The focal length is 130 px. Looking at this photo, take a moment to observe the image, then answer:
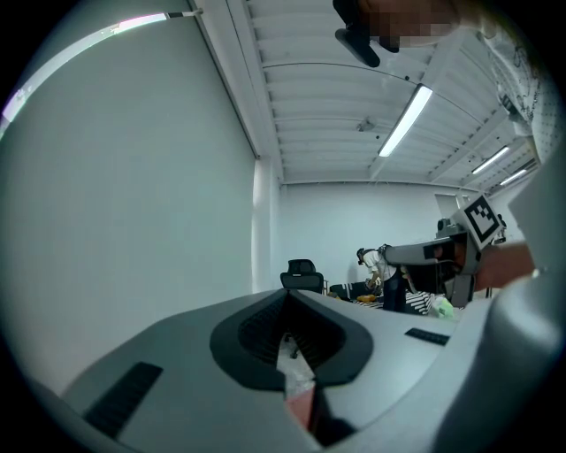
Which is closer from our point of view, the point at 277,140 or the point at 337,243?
the point at 277,140

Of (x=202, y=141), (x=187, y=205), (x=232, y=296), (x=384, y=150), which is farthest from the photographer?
(x=384, y=150)

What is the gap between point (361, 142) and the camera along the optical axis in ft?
5.894

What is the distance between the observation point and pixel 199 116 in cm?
58.4

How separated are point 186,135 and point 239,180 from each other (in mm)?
699

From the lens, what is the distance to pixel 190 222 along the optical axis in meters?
0.592

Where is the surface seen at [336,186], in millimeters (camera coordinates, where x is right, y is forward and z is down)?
(1088, 2663, -856)

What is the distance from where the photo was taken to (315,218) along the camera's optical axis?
8.341ft

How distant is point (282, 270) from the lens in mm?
2324

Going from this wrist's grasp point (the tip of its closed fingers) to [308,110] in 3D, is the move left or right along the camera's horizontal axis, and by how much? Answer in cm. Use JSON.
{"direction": "right", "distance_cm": 27.9}

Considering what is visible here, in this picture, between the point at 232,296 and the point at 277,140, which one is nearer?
the point at 232,296

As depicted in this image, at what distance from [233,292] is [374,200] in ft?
9.813

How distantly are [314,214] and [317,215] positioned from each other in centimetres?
7.1

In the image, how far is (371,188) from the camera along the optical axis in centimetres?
257.3

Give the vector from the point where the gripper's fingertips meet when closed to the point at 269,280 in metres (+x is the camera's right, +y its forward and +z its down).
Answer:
(-0.181, 1.267, 0.528)

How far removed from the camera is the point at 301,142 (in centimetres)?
188.7

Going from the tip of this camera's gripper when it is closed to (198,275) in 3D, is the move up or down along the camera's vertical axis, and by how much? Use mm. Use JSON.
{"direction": "down", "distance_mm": 209}

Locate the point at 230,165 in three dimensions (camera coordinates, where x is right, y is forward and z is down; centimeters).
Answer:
(-46.8, 103.0, -52.5)

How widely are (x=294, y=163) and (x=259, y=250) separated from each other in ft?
5.889

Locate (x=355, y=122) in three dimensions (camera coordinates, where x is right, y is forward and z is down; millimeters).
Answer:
(985, 1449, -1453)

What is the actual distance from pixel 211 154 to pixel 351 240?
2495 mm

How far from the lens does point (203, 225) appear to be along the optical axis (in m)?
0.701

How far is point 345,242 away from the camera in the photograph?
237.6 centimetres

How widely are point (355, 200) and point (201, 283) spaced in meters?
2.849

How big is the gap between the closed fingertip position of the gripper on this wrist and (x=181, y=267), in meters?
0.641

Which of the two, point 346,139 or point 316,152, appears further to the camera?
point 316,152

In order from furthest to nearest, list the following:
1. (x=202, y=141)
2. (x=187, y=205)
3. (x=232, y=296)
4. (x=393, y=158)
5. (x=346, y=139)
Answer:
(x=393, y=158) → (x=346, y=139) → (x=232, y=296) → (x=202, y=141) → (x=187, y=205)
